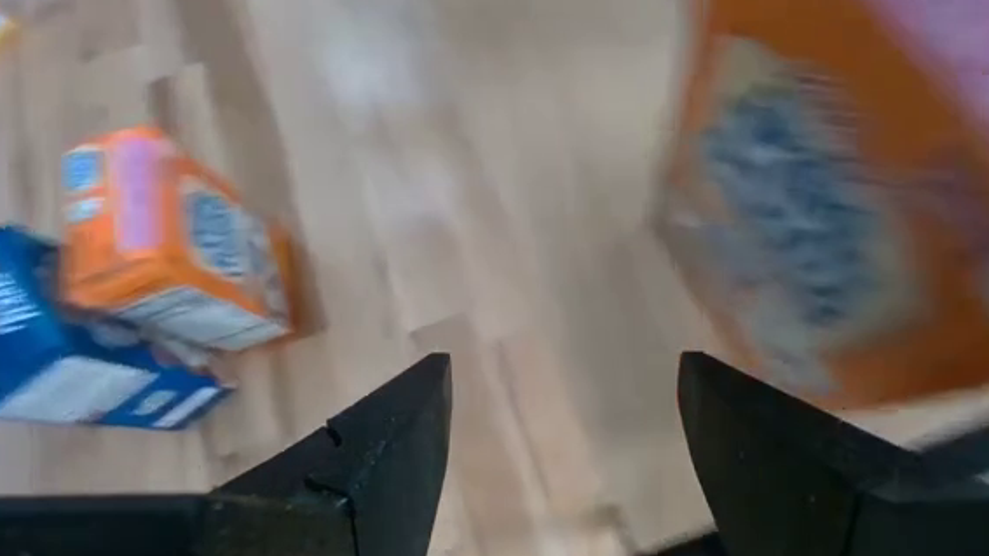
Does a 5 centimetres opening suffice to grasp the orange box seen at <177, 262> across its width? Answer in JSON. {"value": false}
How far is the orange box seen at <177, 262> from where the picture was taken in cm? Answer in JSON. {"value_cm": 23.6}
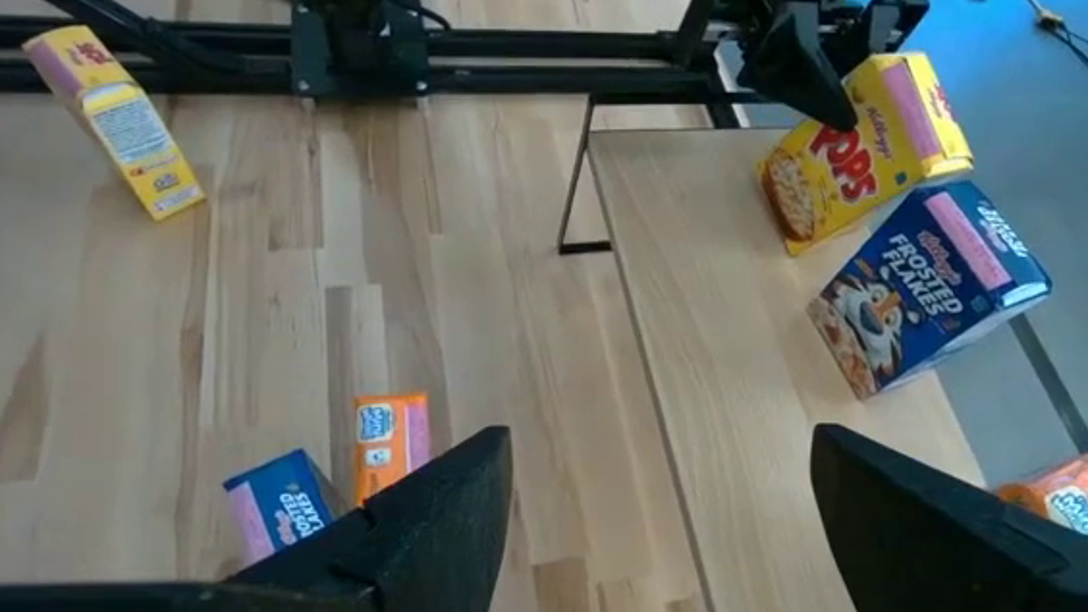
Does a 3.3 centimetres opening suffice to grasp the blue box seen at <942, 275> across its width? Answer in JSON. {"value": false}
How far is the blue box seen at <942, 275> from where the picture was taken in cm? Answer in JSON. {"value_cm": 31.2}
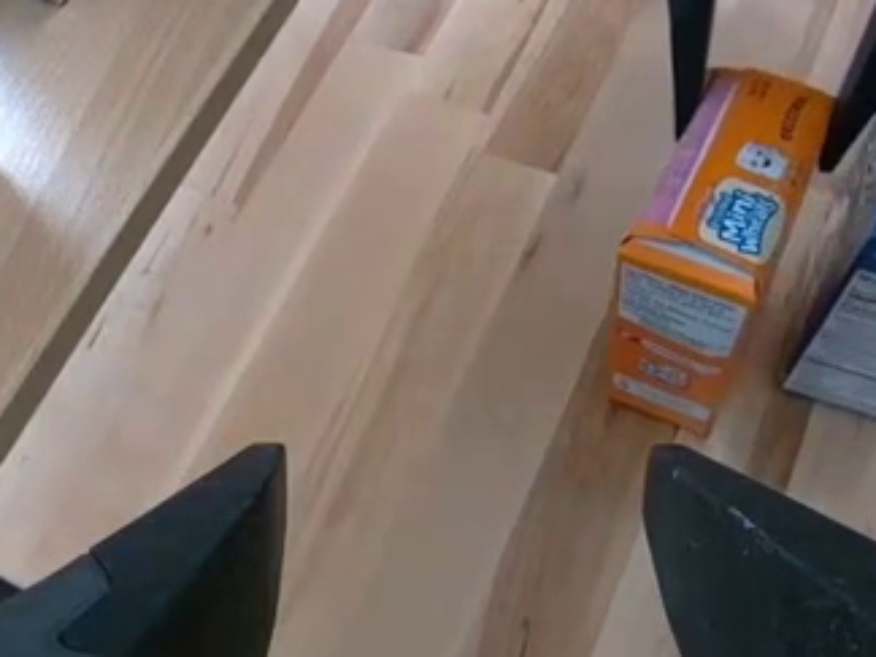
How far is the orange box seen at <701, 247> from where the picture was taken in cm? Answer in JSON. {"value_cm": 23.9}
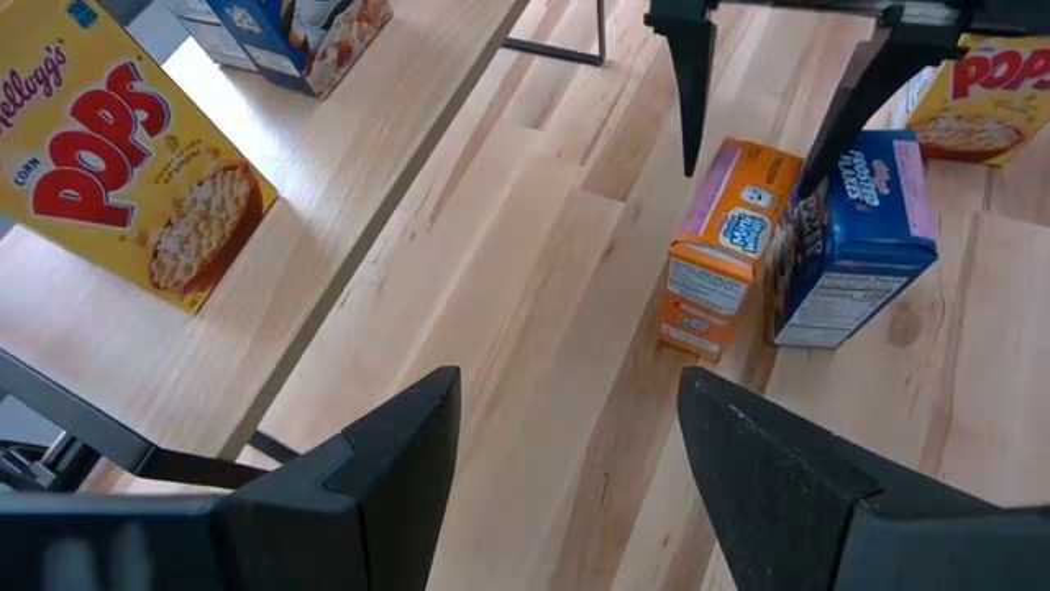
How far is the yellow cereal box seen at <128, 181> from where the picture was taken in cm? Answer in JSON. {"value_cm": 19.7}
